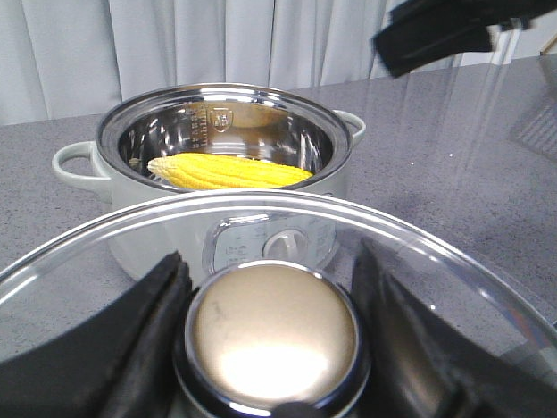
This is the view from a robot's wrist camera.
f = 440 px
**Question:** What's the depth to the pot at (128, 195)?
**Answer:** 343 millimeters

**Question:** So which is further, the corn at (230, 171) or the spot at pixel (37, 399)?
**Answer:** The corn at (230, 171)

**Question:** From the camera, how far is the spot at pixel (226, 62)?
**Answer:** 806 millimeters

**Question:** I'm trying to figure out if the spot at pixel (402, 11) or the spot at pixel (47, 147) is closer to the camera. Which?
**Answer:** The spot at pixel (402, 11)

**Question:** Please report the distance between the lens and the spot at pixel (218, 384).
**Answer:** 86 millimeters

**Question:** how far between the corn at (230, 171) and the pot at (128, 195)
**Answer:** 115 millimeters

